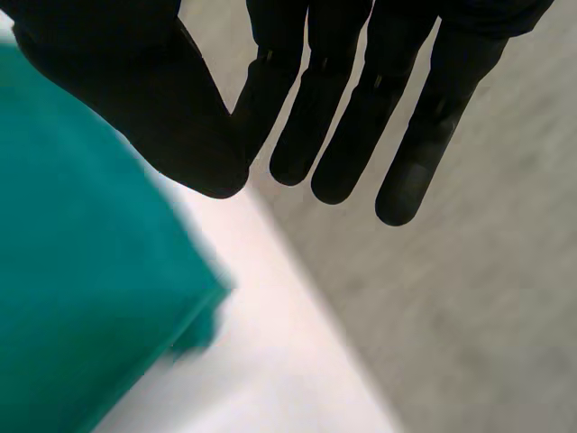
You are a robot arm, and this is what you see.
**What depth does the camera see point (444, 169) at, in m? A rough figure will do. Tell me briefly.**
Relative to the camera, point (444, 169) sits at a depth of 0.57 m.

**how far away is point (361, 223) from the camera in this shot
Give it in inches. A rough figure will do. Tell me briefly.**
The distance between the lens and point (361, 223) is 25 in.

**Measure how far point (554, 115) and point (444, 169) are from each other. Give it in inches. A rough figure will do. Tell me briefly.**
The estimated distance from point (444, 169) to point (554, 115) is 6 in.

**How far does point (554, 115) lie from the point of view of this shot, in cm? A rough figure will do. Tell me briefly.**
The distance between the lens and point (554, 115) is 50 cm.

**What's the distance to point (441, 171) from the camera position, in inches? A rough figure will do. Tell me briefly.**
The distance from the camera to point (441, 171) is 22 in.

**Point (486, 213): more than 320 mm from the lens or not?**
Yes.

